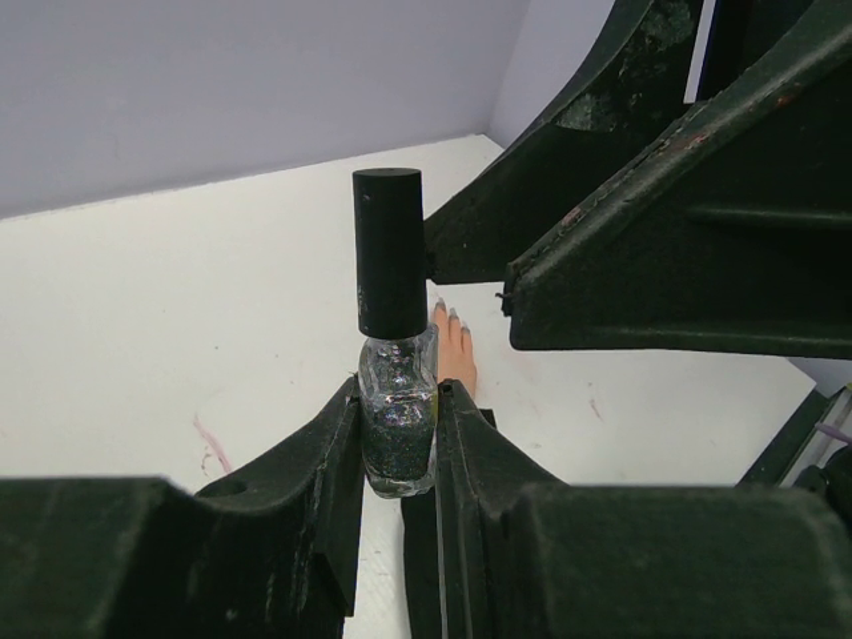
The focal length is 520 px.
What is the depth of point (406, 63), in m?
0.807
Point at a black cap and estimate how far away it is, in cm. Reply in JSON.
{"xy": [389, 193], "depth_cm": 10.3}
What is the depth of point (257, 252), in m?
0.637
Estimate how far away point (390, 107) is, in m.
0.846
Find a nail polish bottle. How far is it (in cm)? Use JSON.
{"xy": [397, 366], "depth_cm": 11.1}
